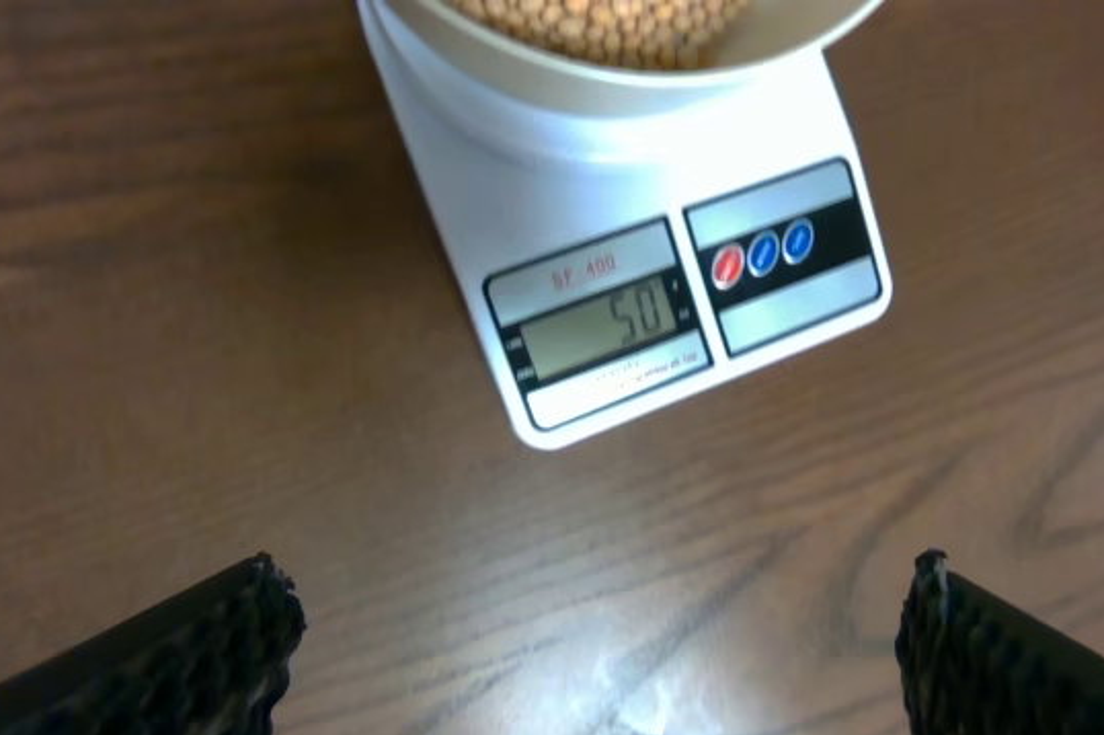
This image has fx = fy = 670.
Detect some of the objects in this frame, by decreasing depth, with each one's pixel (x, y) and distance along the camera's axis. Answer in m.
1. white digital kitchen scale: [610, 272], 0.225 m
2. white bowl: [770, 31], 0.190 m

